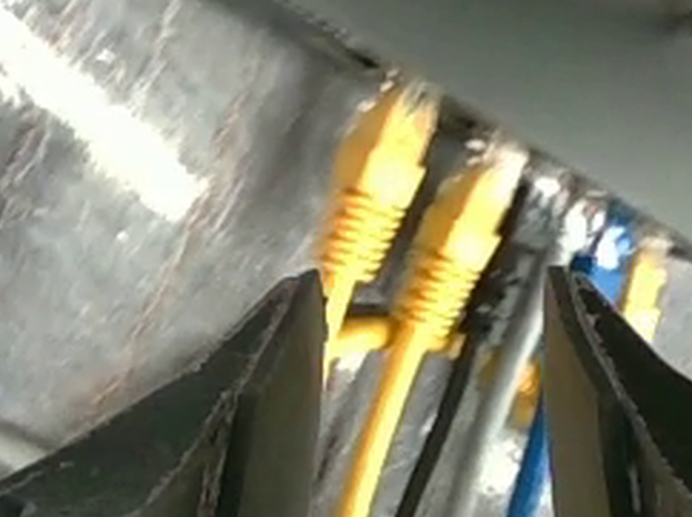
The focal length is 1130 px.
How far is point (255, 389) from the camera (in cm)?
10.1
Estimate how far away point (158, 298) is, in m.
0.18
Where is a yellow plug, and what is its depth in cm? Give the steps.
Location: (378, 172)
Opposite edges: (333, 194), (400, 221)
Size in pixels = sqrt((400 - 333)^2 + (221 - 194)^2) = 72 px
True size: about 1.3 cm
Distance = focal length * true size / size in pixels = 1130 * 1.3 / 72 = 20.4 cm
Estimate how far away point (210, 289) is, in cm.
19.2
